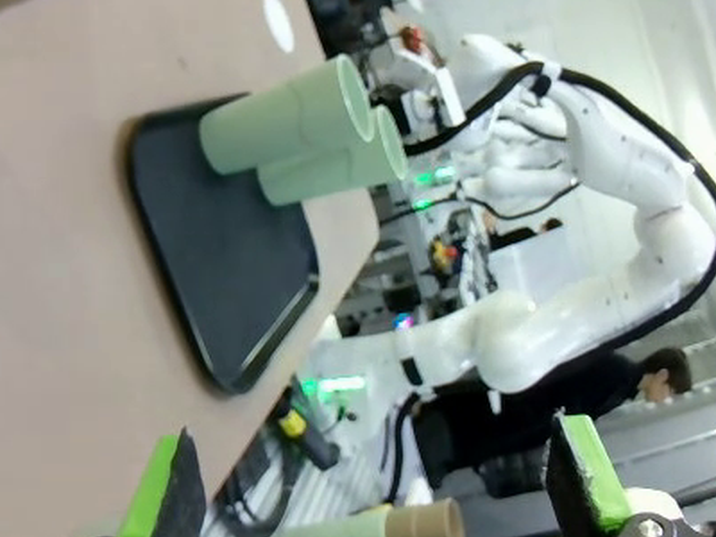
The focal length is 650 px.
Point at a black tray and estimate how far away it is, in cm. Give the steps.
Location: (233, 255)
Endpoints: (181, 109), (273, 353)
Apparent span = √((273 - 181)² + (353 - 109)²) = 261 px
Actual span ≈ 26.0 cm
Distance = focal length · actual span / apparent span = 650 · 26.0 / 261 = 64.8 cm
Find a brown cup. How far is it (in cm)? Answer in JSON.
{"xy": [428, 527], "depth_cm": 79.4}
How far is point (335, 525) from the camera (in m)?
0.845
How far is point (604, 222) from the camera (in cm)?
443.0
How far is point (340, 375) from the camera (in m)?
1.081
